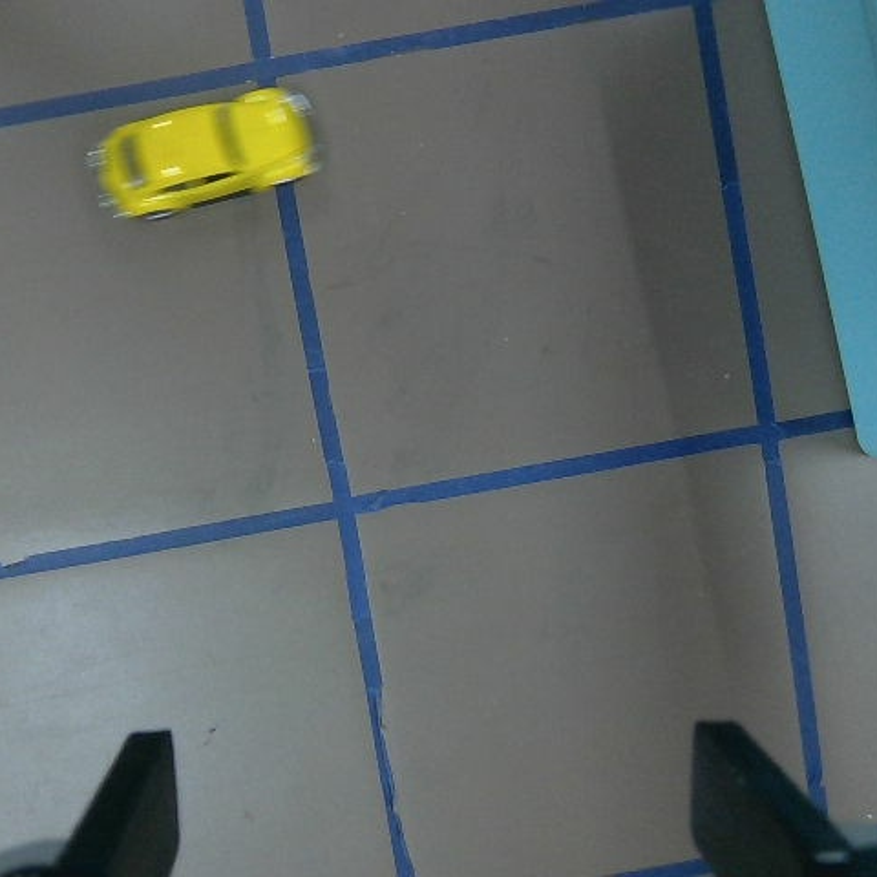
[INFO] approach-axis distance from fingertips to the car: 0.286 m
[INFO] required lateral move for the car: Left
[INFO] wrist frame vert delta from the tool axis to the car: 0.169 m up
